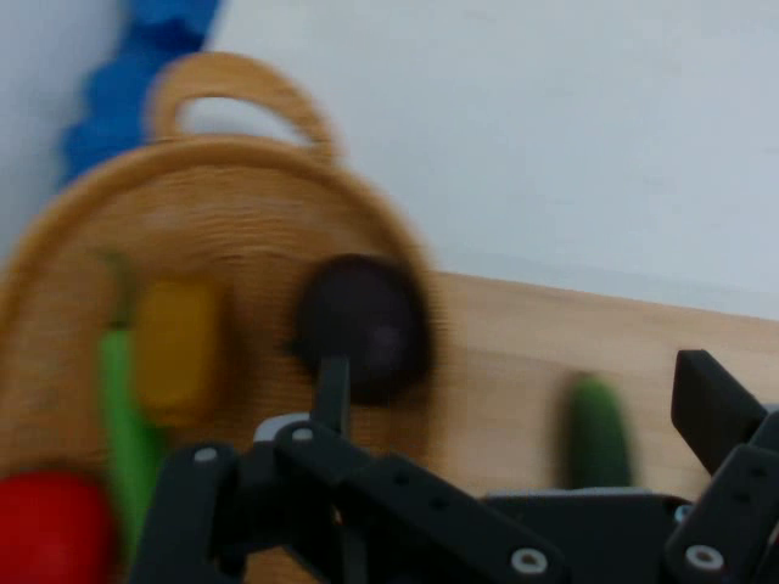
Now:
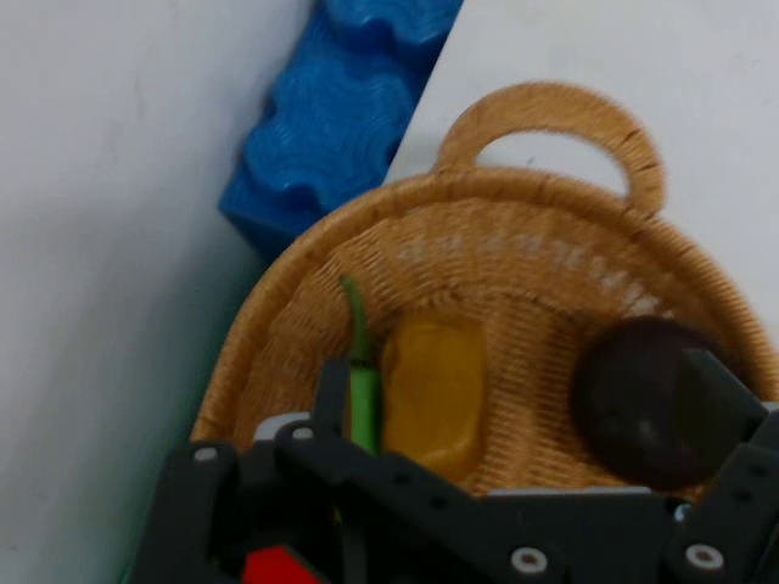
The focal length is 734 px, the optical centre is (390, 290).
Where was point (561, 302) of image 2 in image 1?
[304, 255]
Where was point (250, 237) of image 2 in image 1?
hidden
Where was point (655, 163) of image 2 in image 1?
[317, 117]
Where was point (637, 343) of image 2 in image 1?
[325, 279]
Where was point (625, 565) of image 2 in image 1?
on the gripper
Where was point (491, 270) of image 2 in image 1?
[242, 234]
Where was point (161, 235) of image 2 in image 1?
out of view
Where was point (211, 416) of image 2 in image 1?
out of view
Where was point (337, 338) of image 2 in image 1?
[106, 307]
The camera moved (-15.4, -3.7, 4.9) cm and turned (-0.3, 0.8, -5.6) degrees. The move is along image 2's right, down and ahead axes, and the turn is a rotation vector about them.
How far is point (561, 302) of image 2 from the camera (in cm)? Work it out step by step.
In image 1: (304, 255)
Lens distortion: small
Corrected for the turn = (304, 255) rotated by (0.3, -0.8, 5.6) degrees = (298, 242)
Parallax in x = 298 − 561 = -263 px
Pixels from centre = 298 − 390 = -92 px
Depth = (focal length × move right − pixels from centre × move ahead) ÷ parallax = (734 × (-15.4) − (-92) × 4.9) ÷ (-263) = (-11303.6 − (-450.8)) ÷ (-263) = -10852.8 ÷ (-263) = 41.3 cm
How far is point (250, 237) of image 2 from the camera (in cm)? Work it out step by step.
In image 1: hidden, so can't triangulate
Depth ≈ 62.6 cm
